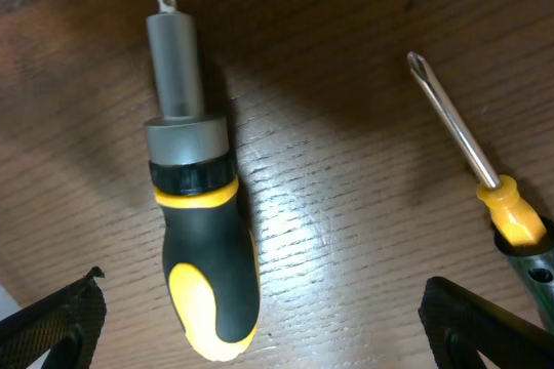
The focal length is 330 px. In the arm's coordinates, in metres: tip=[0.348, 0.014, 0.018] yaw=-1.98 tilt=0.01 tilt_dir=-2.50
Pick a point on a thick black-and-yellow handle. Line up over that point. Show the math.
Thick black-and-yellow handle: at (208, 256)
Going straight down, the gripper lands at: (258, 289)
Offset right in the picture ≈ -0.013 m
Offset up in the picture ≈ 0.015 m
Picture right, in the arm's axes = (cos(yaw), sin(yaw)) = (cos(-1.98), sin(-1.98)) = (-0.398, -0.917)
Picture up, in the arm's axes = (-sin(yaw), cos(yaw)) = (0.917, -0.398)
Move = offset right * picture right + offset up * picture up = -0.013 * (-0.398, -0.917) + 0.015 * (0.917, -0.398) = (0.019, 0.006) m
New position = tip + move = (0.348, 0.014) + (0.019, 0.006) = (0.367, 0.020) m
Distance to move = sqrt(0.019^2 + 0.006^2) = 0.01992 m
Lined up before moving (within 0.02 m)? 0.01992 < 0.02, so yes
